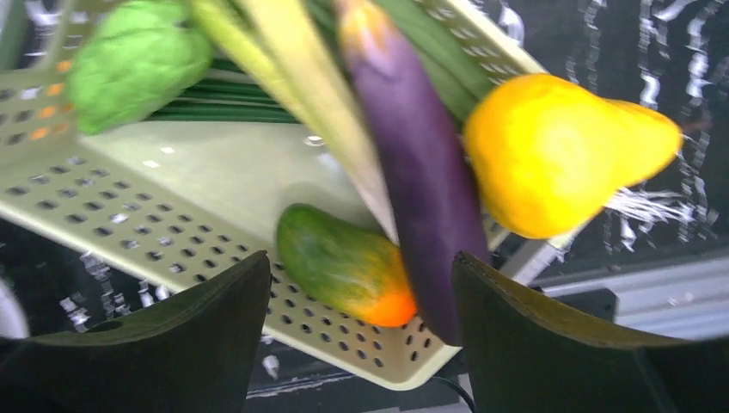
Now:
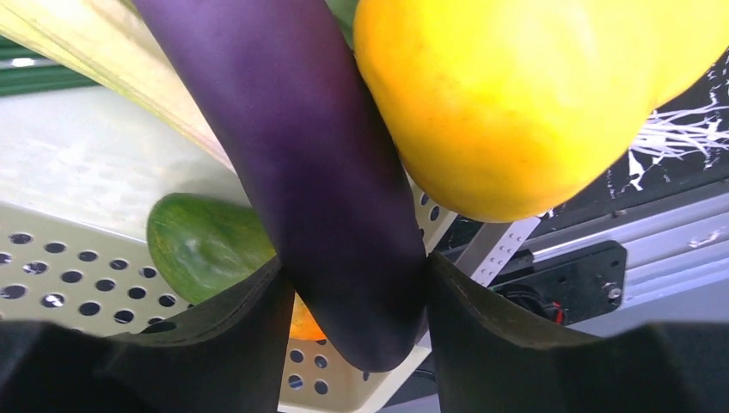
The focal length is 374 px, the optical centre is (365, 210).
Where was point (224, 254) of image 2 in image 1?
[332, 248]
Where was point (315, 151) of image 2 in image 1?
[448, 184]
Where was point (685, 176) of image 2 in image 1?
[668, 246]
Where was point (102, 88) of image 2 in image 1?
[267, 124]
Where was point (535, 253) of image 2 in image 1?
[545, 290]
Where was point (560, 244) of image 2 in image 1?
[566, 286]
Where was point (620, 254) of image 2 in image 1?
[612, 300]
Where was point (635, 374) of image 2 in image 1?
on the gripper
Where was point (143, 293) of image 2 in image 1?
hidden
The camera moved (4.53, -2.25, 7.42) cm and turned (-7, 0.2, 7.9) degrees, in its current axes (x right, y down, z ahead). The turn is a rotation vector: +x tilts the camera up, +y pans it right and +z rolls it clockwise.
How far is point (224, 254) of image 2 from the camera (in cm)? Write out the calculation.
Same point in image 1: (332, 248)
Lens distortion: small
With the camera's turn undone = (332, 248) rotated by (7, -0.2, -7.9) degrees = (333, 207)
Shift in x = 333 - 224 = 109 px
Pixels from centre = 333 - 365 = -32 px
Depth = (focal length * move right - pixels from centre * move ahead) / shift = (374 * 4.53 - (-32) * 7.42) / 109 = (1694.22 - (-237.44)) / 109 = 1931.66 / 109 = 17.7 cm
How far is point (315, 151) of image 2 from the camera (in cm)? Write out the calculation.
Same point in image 1: (448, 184)
Lens distortion: small
With the camera's turn undone = (448, 184) rotated by (7, -0.2, -7.9) degrees = (440, 126)
Shift in x = 440 - 315 = 125 px
Pixels from centre = 440 - 365 = 75 px
Depth = (focal length * move right - pixels from centre * move ahead) / shift = (374 * 4.53 - 75 * 7.42) / 125 = (1694.22 - 556.5) / 125 = 1137.72 / 125 = 9.1 cm
